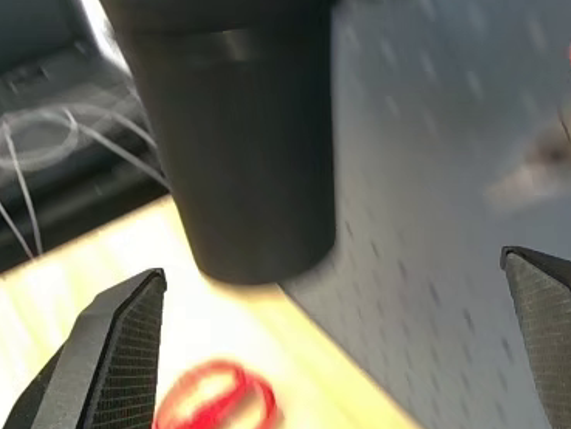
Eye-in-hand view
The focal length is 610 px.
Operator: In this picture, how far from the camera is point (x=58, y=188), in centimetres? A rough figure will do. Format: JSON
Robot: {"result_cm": 91}
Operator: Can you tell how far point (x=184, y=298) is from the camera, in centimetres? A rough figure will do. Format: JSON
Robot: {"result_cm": 53}
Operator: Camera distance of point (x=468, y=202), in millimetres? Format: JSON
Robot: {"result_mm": 266}
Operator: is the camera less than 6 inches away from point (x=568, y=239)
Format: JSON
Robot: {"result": false}
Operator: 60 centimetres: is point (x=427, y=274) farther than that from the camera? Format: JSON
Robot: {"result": false}
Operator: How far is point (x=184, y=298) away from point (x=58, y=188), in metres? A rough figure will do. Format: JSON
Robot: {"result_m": 0.47}
